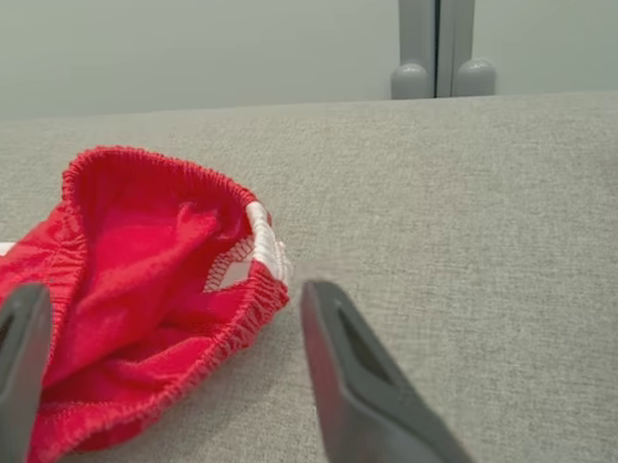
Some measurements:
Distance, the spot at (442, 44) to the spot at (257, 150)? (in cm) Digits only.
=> 43.5
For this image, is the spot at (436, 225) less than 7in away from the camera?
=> nope
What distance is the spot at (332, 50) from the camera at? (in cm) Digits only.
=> 77.1
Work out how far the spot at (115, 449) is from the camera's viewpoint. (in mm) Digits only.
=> 213
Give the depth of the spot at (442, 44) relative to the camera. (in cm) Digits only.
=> 74.8
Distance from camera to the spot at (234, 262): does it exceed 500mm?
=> nope
